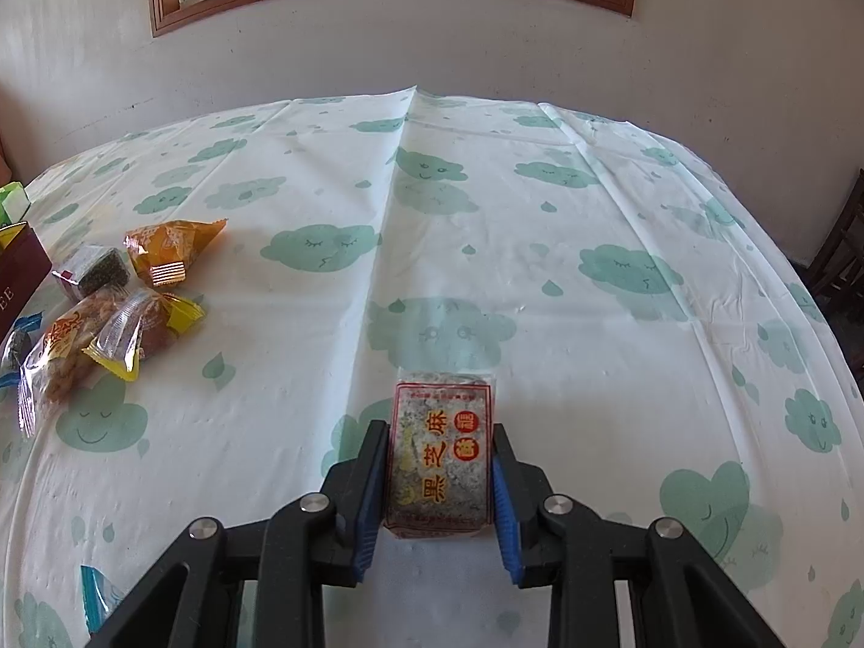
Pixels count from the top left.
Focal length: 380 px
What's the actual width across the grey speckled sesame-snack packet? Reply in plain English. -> The grey speckled sesame-snack packet: about 0.029m.
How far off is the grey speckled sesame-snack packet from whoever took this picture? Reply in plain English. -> It's about 0.102m away.
